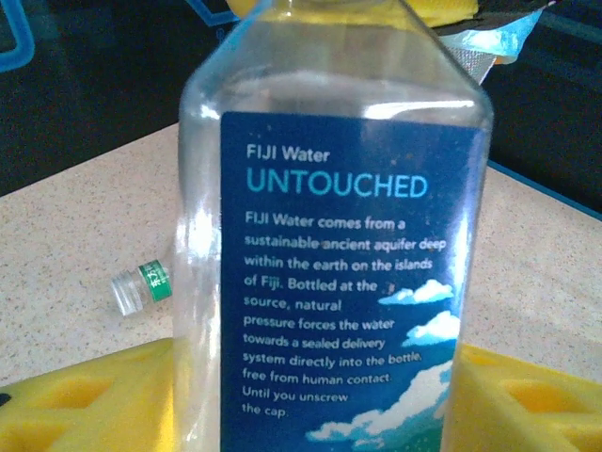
Q1. How far away does the Fiji bottle at pixel (339, 283) sit from the point where this was shot? Tell me briefly.
A1. Close to 5.4 cm.

Q2. what depth is the spot at pixel (548, 156) at
Tell me briefly.
A2. It's 65.3 cm away.

Q3. depth check: the spot at pixel (356, 321) beyond the spot at pixel (23, 205)?
A3. no

